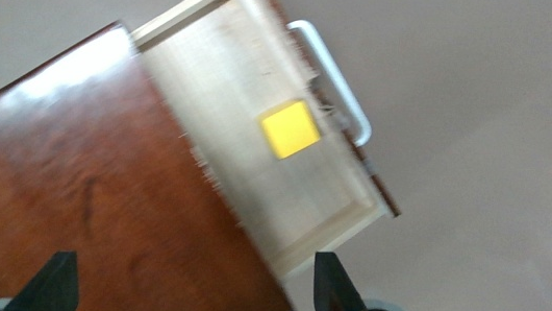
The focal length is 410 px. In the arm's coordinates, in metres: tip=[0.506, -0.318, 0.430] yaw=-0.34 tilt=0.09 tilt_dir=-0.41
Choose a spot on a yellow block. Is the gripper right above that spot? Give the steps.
Yellow block: pixel (289, 127)
Going straight down, the gripper lands at: (191, 151)
Error right in the picture: about 0.111 m
Error up in the picture: about 0.012 m
Picture right, in the arm's axes = (cos(yaw), sin(yaw)) = (cos(-0.34), sin(-0.34)) = (0.943, -0.333)
Picture up, in the arm's axes = (-sin(yaw), cos(yaw)) = (0.333, 0.943)
Move = error right * picture right + error up * picture up = 0.111 * (0.943, -0.333) + 0.012 * (0.333, 0.943) = (0.109, -0.026) m
Target = tip + move = (0.506, -0.318) + (0.109, -0.026) = (0.615, -0.344) m
Distance to move = sqrt(0.109^2 + (-0.026)^2) = 0.112 m
Lined up (within 0.02 m)? 0.112 >= 0.02, so no
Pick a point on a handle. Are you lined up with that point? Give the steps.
Handle: pixel (303, 26)
Going straight down, the gripper lands at: (191, 151)
Error right in the picture: about 0.134 m
Error up in the picture: about 0.126 m
Picture right, in the arm's axes = (cos(yaw), sin(yaw)) = (cos(-0.34), sin(-0.34)) = (0.943, -0.333)
Picture up, in the arm's axes = (-sin(yaw), cos(yaw)) = (0.333, 0.943)
Move = error right * picture right + error up * picture up = 0.134 * (0.943, -0.333) + 0.126 * (0.333, 0.943) = (0.168, 0.074) m
Target = tip + move = (0.506, -0.318) + (0.168, 0.074) = (0.674, -0.244) m
Distance to move = sqrt(0.168^2 + 0.074^2) = 0.184 m
Lined up (within 0.02 m)? 0.184 >= 0.02, so no
